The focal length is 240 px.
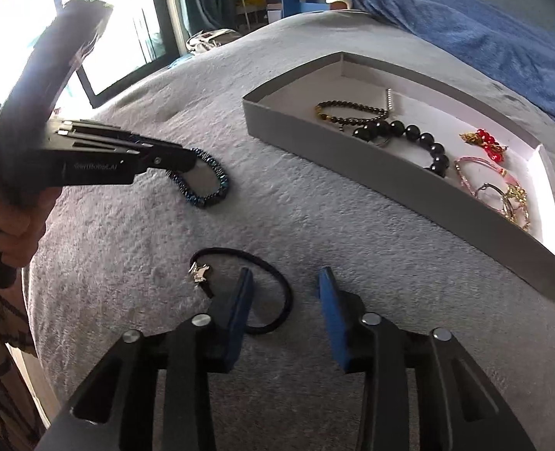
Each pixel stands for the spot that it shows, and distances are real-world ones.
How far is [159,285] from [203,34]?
1.834m

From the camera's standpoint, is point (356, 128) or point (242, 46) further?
point (242, 46)

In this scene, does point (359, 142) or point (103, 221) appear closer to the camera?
point (359, 142)

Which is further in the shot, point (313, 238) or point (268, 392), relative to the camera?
point (313, 238)

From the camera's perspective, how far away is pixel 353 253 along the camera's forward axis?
128mm

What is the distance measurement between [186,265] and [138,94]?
29.9 cm

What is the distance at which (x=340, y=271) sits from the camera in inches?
4.83

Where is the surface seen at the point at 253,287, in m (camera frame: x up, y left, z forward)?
(-0.032, 0.012, 0.119)

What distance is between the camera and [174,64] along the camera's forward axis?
1.348 meters

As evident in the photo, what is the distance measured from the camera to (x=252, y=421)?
81mm

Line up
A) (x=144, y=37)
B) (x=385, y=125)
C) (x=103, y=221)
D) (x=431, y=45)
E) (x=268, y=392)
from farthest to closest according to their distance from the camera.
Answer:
(x=144, y=37), (x=431, y=45), (x=385, y=125), (x=103, y=221), (x=268, y=392)

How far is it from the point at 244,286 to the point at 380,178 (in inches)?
4.06

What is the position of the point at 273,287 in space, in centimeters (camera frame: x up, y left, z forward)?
(-3.2, 0.2, 12.0)

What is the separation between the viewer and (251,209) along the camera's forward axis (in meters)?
0.151

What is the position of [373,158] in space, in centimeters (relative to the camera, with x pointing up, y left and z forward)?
(4.0, -5.7, 12.9)

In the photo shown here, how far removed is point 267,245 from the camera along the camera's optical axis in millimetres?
135

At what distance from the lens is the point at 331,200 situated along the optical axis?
15.0 centimetres

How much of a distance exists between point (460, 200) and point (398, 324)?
3.04 inches

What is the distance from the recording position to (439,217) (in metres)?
0.126

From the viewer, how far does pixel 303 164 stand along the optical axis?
170 millimetres

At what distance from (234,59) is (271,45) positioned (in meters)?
0.101

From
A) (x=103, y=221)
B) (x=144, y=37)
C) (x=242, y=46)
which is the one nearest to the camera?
(x=103, y=221)

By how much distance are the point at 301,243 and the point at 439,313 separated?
90mm
